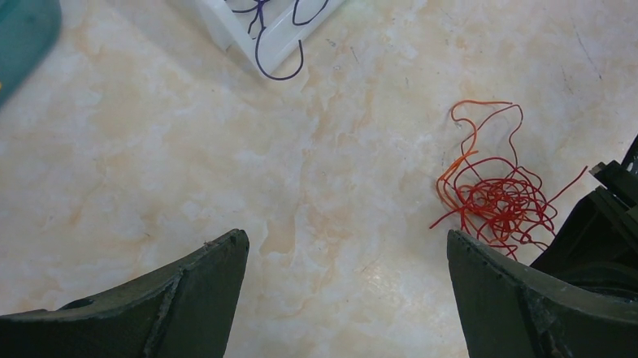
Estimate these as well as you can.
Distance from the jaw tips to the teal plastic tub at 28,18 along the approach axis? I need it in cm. The teal plastic tub at 28,18 lies ahead of the gripper tips, along the gripper axis, by 20.4 cm.
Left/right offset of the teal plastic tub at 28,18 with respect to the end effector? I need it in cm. The arm's lateral step to align the jaws with the teal plastic tub at 28,18 is 25.4 cm left.
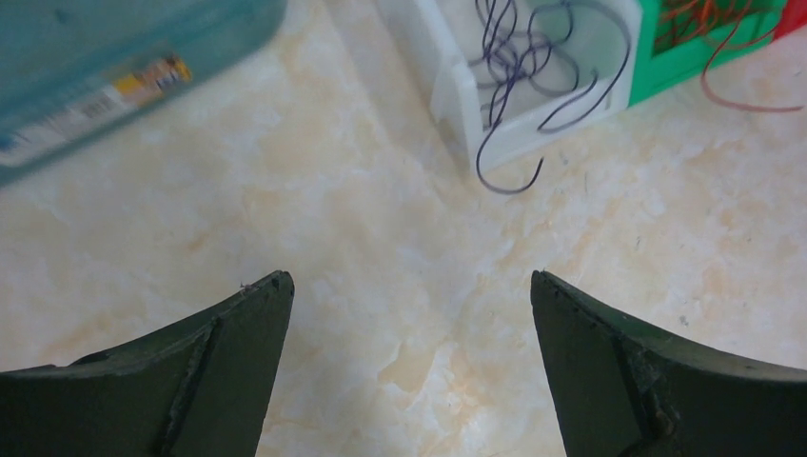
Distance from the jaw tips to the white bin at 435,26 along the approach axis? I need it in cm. The white bin at 435,26 lies ahead of the gripper tips, along the gripper axis, by 15.4 cm.
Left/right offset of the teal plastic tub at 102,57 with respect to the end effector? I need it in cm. The arm's lateral step to align the jaws with the teal plastic tub at 102,57 is 16.6 cm left.
